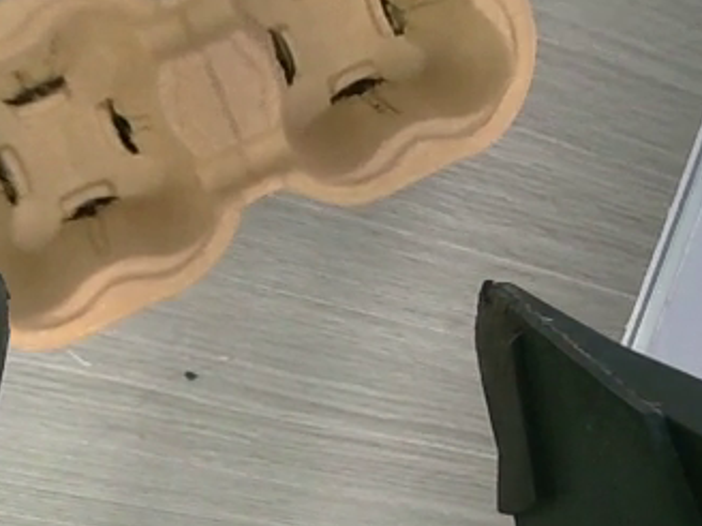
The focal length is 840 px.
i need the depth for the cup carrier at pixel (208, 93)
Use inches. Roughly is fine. 10 inches
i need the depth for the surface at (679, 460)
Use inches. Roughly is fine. 3 inches
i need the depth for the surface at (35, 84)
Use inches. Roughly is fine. 11 inches
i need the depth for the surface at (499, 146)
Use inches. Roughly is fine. 15 inches
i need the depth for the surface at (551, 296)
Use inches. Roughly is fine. 16 inches
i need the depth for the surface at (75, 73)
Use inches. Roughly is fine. 11 inches
